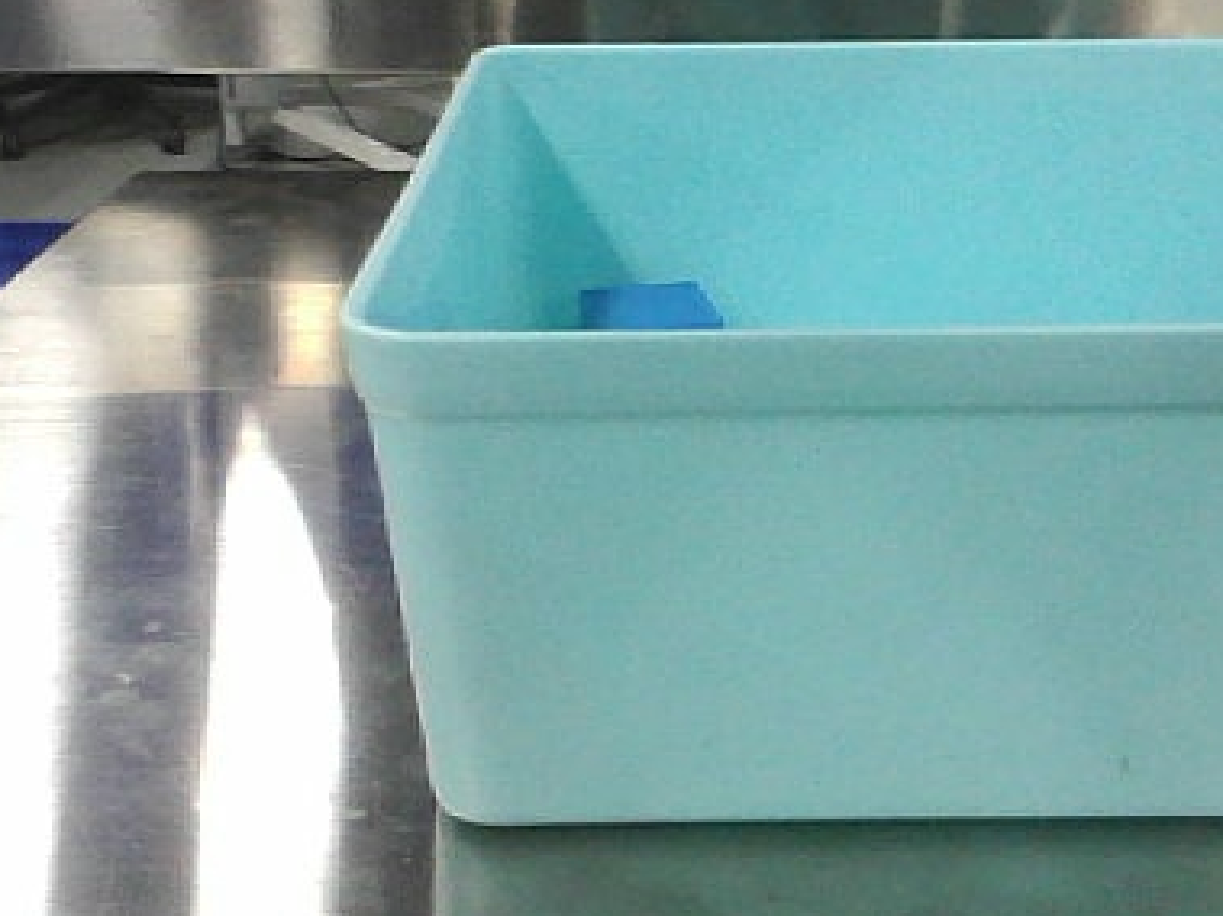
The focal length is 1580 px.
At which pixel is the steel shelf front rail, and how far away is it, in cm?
(91, 1), 68.6 cm
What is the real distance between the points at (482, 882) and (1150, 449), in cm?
14.4
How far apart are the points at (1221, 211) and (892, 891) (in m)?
0.269
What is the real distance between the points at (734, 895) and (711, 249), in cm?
23.6
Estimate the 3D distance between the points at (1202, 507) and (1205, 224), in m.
0.239
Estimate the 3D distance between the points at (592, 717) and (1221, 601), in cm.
11.1
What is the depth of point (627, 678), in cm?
27.6
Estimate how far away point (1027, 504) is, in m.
0.262
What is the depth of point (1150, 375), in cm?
25.0
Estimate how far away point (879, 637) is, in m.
0.274
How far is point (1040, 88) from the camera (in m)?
0.464
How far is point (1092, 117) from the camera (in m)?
0.468
